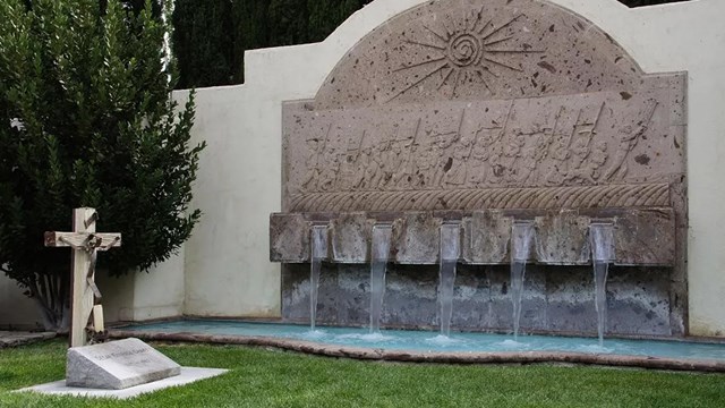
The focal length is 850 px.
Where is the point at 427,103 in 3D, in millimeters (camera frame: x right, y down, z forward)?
(804, -1238, 10523)

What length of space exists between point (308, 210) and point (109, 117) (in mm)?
2749

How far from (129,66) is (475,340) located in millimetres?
4959

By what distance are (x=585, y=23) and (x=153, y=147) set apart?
5.18 m

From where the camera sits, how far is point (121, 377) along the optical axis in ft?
20.4

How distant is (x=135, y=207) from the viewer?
32.9 ft

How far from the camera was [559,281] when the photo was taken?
9.66 meters

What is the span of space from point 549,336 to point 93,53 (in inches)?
237

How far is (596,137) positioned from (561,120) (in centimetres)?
45

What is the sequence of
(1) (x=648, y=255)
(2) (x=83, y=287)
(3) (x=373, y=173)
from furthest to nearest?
1. (3) (x=373, y=173)
2. (1) (x=648, y=255)
3. (2) (x=83, y=287)

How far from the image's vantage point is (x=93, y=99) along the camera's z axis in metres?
9.61

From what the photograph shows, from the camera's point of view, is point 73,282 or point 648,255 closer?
point 73,282

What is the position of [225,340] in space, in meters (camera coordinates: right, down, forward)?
(-1.38, 1.38, 8.59)

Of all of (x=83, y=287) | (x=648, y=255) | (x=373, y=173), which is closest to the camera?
(x=83, y=287)

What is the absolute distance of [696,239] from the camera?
29.9 feet

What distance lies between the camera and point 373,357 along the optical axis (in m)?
7.49

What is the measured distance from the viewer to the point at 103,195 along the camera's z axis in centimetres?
977

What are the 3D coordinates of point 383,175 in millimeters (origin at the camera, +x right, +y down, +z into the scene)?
(262, -361, 10656)

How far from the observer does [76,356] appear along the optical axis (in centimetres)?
634

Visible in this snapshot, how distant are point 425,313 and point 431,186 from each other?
1.54 m

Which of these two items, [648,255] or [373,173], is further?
[373,173]

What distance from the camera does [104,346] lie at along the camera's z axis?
6648mm
